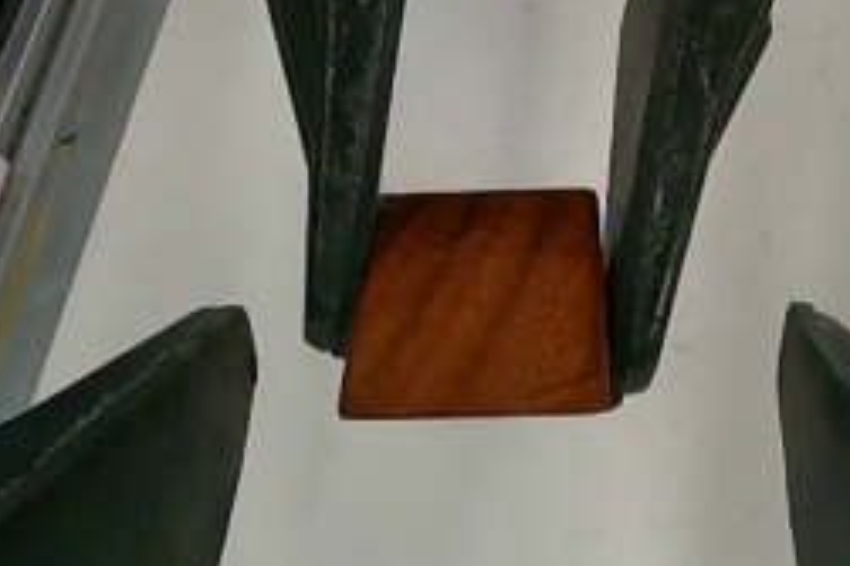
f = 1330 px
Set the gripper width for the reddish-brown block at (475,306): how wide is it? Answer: About 3.0 centimetres across.
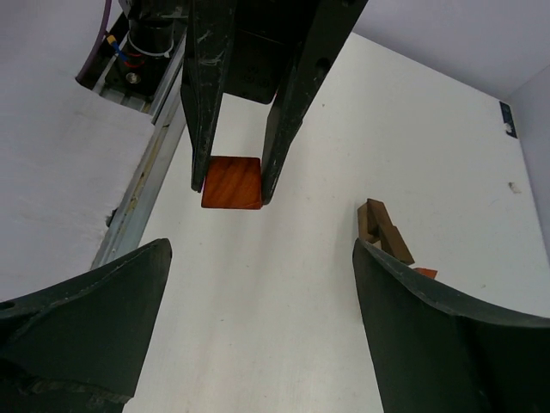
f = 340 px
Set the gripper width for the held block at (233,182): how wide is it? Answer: About 2.9 centimetres across.
